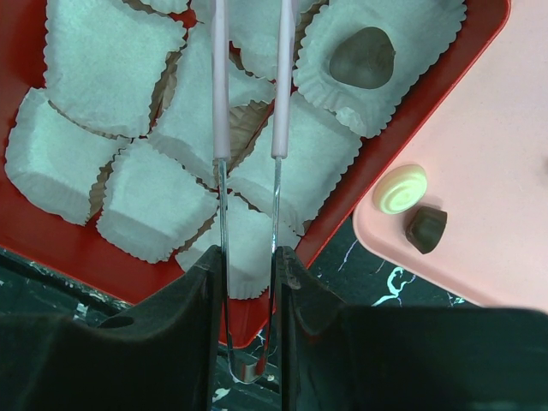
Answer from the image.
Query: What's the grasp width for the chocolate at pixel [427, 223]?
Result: ~2cm
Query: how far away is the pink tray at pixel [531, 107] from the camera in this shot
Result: ~22cm
